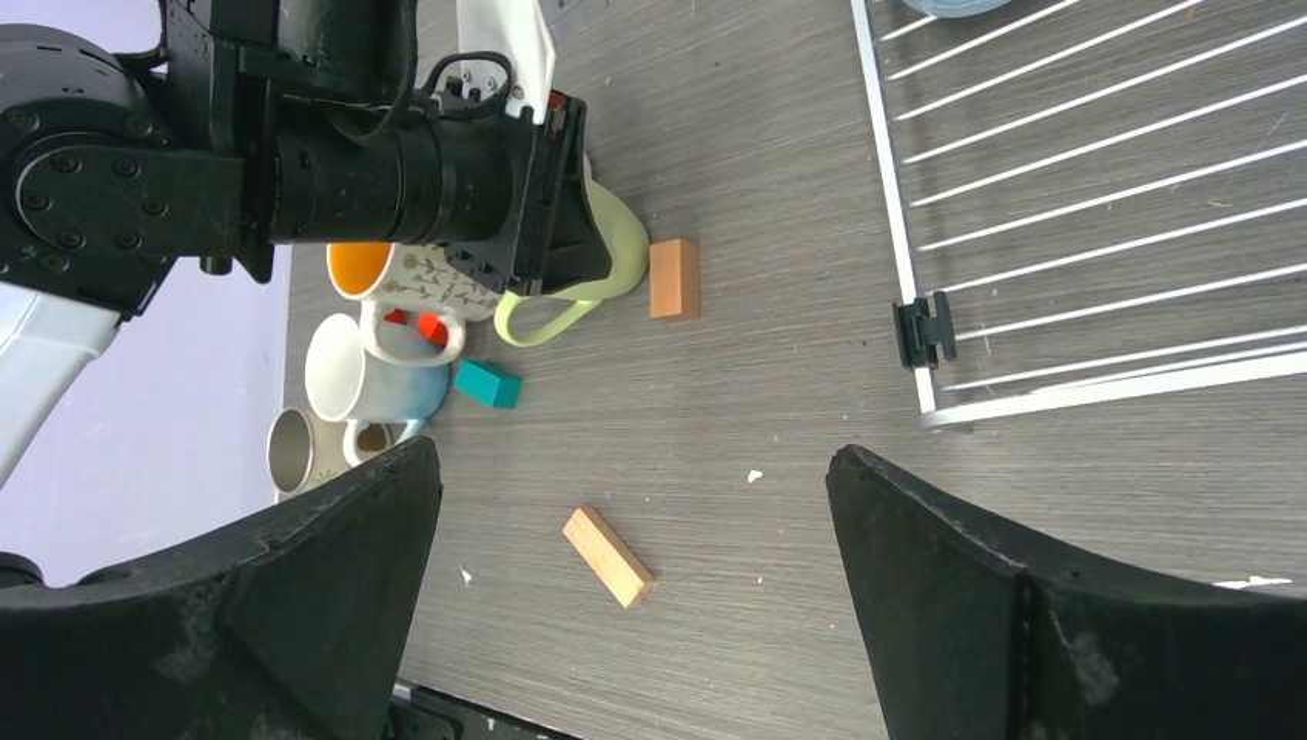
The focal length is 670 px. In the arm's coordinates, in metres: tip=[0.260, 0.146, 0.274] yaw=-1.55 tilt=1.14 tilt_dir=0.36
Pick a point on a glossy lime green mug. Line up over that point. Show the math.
Glossy lime green mug: at (623, 232)
Spot straight below the gripper: (918, 475)
Gap right in the image ≈ -0.157 m
Gap up in the image ≈ 0.154 m
Image right, in the arm's axes = (cos(yaw), sin(yaw)) = (cos(-1.55), sin(-1.55)) = (0.021, -1.000)
Image up, in the arm's axes = (-sin(yaw), cos(yaw)) = (1.000, 0.021)
Move = gap right * image right + gap up * image up = -0.157 * (0.021, -1.000) + 0.154 * (1.000, 0.021) = (0.151, 0.160) m
Target = tip + move = (0.260, 0.146) + (0.151, 0.160) = (0.411, 0.306) m
Length of the move = sqrt(0.151^2 + 0.160^2) = 0.220 m
Lined up before the move (within 0.02 m)? 0.220 >= 0.02, so no
